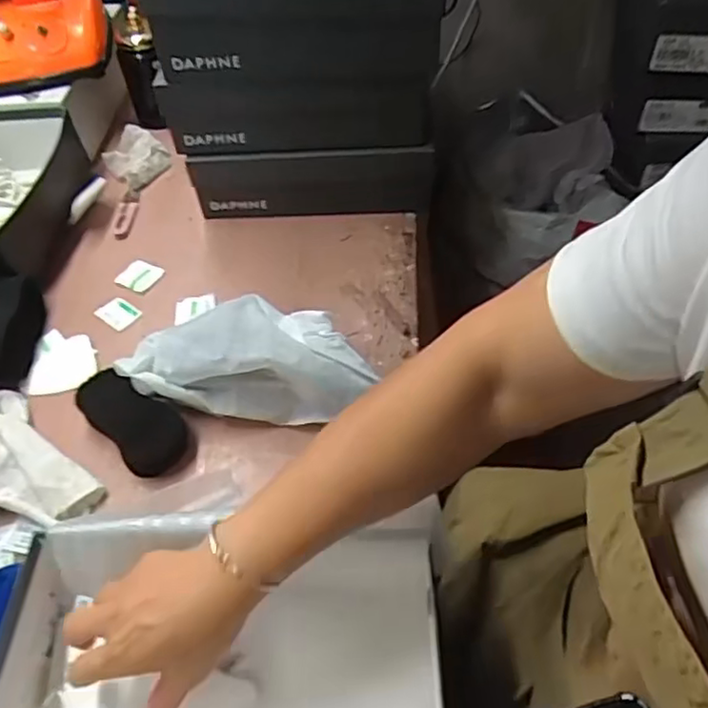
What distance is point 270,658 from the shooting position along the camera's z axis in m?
0.495

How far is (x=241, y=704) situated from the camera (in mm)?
469

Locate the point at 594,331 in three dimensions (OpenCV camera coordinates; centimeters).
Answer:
(11.3, -1.1, 31.4)

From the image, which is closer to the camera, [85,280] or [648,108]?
[85,280]

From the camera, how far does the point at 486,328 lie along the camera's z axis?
1.229 ft

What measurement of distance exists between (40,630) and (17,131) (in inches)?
26.14

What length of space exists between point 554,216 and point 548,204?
0.030 meters

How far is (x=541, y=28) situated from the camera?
3.729 feet

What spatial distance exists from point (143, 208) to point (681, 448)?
0.733 metres

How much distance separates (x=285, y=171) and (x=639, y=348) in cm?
54.6

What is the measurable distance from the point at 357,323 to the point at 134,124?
0.489 metres

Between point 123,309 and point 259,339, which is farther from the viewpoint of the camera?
point 123,309

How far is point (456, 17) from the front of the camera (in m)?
1.061

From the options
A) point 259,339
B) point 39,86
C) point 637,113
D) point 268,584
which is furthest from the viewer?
point 637,113

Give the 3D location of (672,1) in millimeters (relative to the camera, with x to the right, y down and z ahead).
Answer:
(398, -442, 811)

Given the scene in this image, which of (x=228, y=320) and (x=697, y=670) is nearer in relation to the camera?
(x=697, y=670)

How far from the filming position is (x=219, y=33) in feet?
2.073

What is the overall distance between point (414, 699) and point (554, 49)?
3.640 ft

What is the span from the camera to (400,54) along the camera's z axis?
0.670 m

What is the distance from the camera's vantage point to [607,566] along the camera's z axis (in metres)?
0.291

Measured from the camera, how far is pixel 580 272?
0.319 meters

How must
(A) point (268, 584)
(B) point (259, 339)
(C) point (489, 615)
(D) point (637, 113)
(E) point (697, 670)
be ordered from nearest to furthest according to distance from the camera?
(E) point (697, 670) → (A) point (268, 584) → (C) point (489, 615) → (B) point (259, 339) → (D) point (637, 113)

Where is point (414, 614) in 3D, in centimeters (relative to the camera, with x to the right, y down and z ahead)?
(4.5, 19.4, 50.6)
